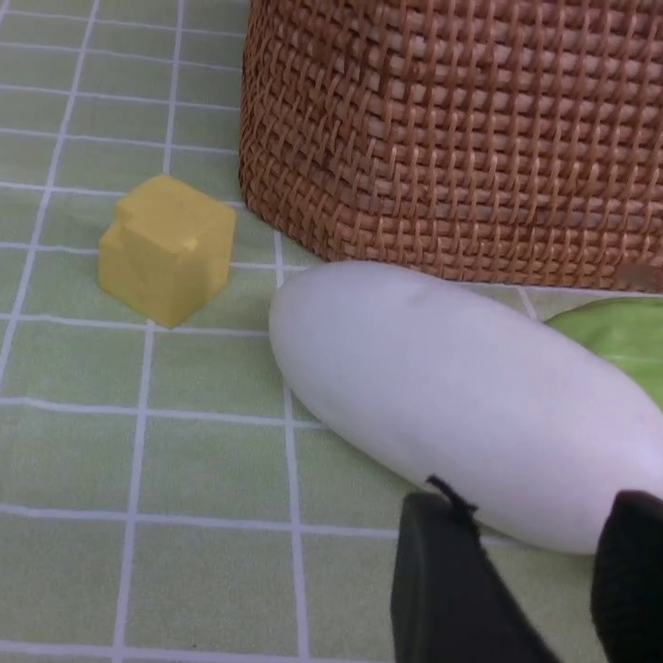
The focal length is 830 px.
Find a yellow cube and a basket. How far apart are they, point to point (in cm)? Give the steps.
Yellow cube: pixel (168, 236), depth ≈ 26.8 cm
Basket: pixel (495, 141), depth ≈ 27.6 cm
Gap across the image ≈ 11.2 cm
Depth gap = 27.6 - 26.8 = 0.8 cm
Straight-line distance = √(gap across the image² + depth gap²) = √(11.2² + 0.8²) = 11.2 cm
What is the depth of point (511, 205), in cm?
29.2
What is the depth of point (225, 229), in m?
0.280
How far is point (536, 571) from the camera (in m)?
0.233
